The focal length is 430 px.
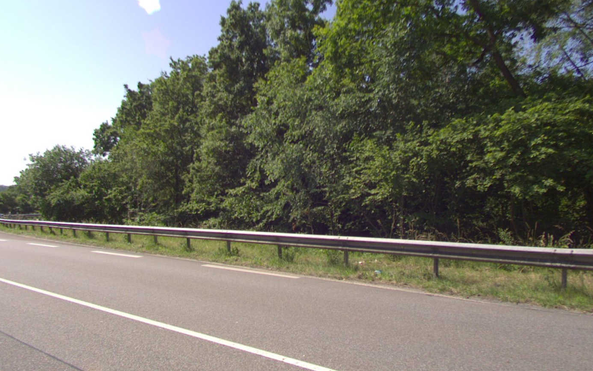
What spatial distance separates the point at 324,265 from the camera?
950 centimetres

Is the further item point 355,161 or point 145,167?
point 145,167

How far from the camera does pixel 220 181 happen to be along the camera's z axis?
2598 centimetres

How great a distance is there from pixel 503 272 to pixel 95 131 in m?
60.4

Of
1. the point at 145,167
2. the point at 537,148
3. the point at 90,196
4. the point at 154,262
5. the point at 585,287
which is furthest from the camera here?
the point at 90,196

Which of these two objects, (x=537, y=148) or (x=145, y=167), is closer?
(x=537, y=148)

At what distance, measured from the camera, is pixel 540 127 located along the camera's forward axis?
33.7 ft

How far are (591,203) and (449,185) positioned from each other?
170 inches

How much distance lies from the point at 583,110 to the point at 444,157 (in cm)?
373

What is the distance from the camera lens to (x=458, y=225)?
1308 cm

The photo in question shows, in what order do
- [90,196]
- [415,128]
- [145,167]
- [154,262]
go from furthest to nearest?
[90,196] → [145,167] → [415,128] → [154,262]

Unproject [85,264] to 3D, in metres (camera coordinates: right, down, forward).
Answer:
(-5.55, 2.01, 10.94)

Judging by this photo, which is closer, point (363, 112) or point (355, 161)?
point (363, 112)

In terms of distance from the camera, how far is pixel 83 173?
47554 millimetres

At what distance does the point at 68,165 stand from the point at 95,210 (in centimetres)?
710

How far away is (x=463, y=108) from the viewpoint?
52.3 ft

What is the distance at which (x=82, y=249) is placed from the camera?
15.1 metres

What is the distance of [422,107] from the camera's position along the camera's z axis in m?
15.1

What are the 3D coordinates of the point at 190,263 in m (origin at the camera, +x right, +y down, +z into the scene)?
(-2.75, 1.96, 10.91)

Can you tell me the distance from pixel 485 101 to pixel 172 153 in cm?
2463

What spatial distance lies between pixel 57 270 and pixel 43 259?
274 cm

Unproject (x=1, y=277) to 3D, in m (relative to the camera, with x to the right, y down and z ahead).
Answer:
(-6.43, 1.95, 8.99)

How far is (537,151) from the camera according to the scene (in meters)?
9.90
